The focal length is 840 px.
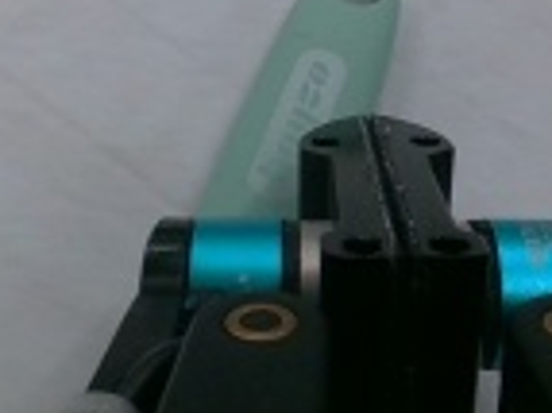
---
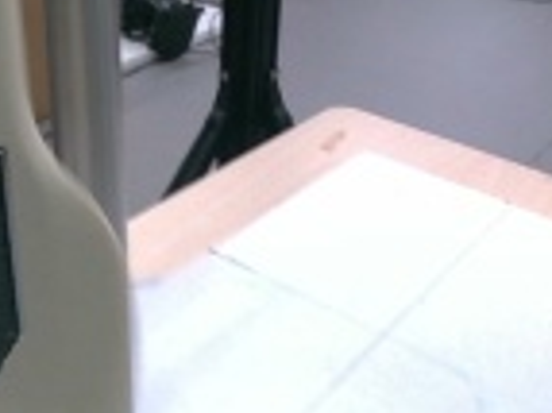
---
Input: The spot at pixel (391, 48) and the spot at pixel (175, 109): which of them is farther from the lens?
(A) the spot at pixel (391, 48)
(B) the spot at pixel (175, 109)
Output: A
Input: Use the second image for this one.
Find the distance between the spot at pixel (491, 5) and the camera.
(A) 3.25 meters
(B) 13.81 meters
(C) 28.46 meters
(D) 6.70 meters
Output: A
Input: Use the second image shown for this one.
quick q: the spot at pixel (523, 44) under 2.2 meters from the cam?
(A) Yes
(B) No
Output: B
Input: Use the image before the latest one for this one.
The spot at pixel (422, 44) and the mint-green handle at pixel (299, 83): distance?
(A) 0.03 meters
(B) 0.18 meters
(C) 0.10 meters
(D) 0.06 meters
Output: A
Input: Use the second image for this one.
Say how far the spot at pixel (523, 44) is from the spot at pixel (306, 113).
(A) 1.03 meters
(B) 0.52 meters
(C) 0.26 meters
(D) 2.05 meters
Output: A
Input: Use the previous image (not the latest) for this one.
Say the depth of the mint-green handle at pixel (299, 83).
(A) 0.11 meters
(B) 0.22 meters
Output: A
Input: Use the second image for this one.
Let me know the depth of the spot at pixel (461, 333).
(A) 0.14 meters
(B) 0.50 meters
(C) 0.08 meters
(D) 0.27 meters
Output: B
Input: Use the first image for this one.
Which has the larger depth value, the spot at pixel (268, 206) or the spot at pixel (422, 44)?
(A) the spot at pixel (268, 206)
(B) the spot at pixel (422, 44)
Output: B
